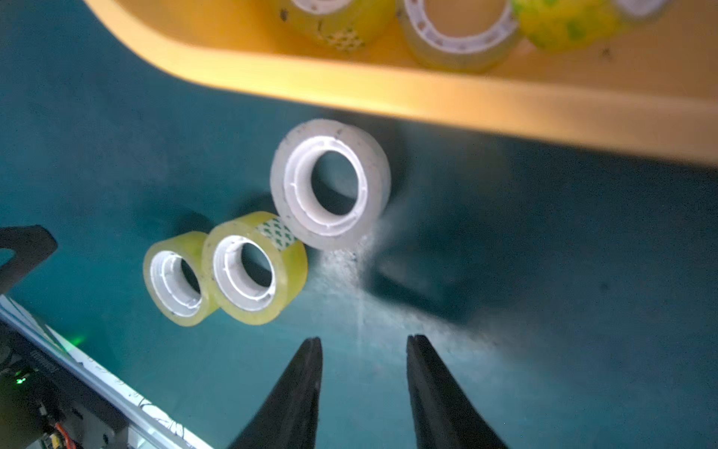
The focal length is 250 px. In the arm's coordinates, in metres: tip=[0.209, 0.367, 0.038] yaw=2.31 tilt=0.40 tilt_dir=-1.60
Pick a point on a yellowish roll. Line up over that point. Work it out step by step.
Yellowish roll: pixel (254, 268)
Where the gripper would land: (375, 321)
Offset right in the picture ~ -0.067 m
Offset up in the picture ~ 0.017 m
Picture right, in the arm's axes = (cos(yaw), sin(yaw)) = (cos(2.31), sin(2.31)) = (-0.674, 0.739)
Picture up, in the arm's axes = (-sin(yaw), cos(yaw)) = (-0.739, -0.674)
Move = offset right * picture right + offset up * picture up = -0.067 * (-0.674, 0.739) + 0.017 * (-0.739, -0.674) = (0.033, -0.061) m
Target = tip + move = (0.209, 0.367) + (0.033, -0.061) = (0.242, 0.306) m
Distance to move = sqrt(0.033**2 + (-0.061)**2) = 0.069 m
Lined up before moving (within 0.02 m)? 0.069 >= 0.02, so no
